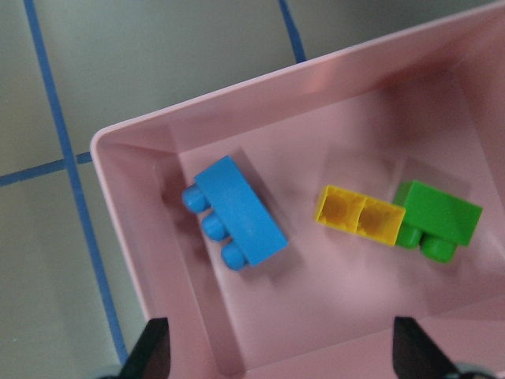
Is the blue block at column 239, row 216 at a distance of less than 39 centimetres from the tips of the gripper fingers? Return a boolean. True
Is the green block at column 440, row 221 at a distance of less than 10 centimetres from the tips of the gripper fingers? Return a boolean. False
